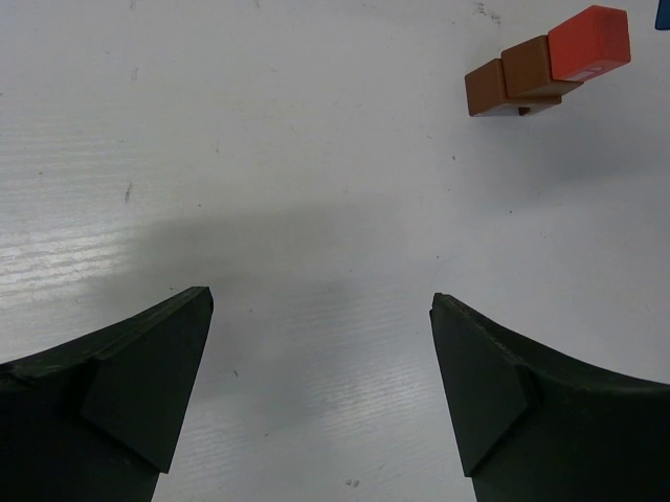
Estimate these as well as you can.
Give me the depth of the red cube @ x=589, y=42. 8.8 inches
Compared with point x=646, y=165, is point x=334, y=38 farther from the camera? Return a boolean. False
What's the as-the-crow-flies distance from point x=171, y=236 to the red cube @ x=589, y=42? 9.8 inches
Depth of point x=565, y=150 minus depth of point x=190, y=17? 4.5 inches
Work out how far point x=171, y=236 is from the camera's viewpoint. 8.4 inches
For the log: distance between point x=190, y=17 and point x=646, y=165? 15.6 inches
What is the depth value of point x=537, y=119? 12.5 inches
